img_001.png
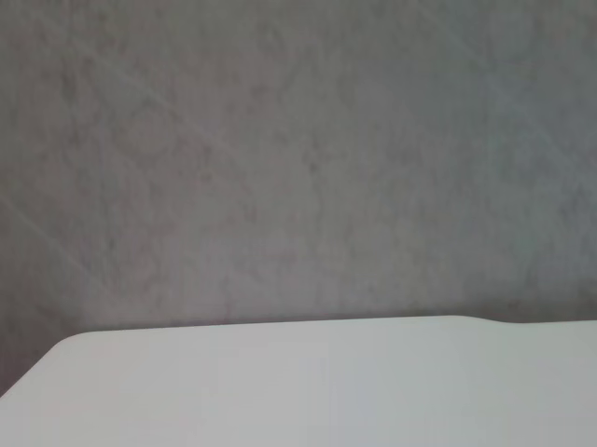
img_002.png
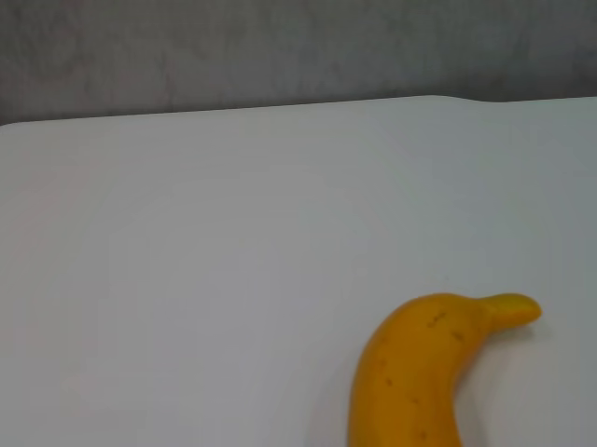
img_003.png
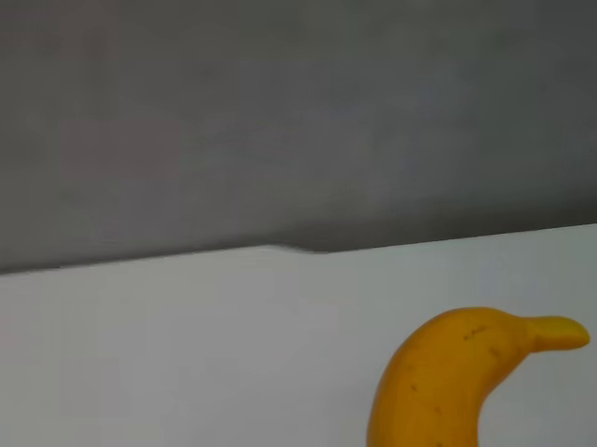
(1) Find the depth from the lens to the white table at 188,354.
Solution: Estimated at 39.7 centimetres.
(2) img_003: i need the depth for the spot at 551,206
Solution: Close to 56.4 centimetres.
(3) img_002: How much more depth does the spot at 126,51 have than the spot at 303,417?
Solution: Estimated 23.3 centimetres.
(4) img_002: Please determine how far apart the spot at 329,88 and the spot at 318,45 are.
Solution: They're about 3.9 centimetres apart.
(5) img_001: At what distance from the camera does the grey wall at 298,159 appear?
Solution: I'd say 52.2 centimetres.
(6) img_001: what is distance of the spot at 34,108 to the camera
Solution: It's 51.8 centimetres away.
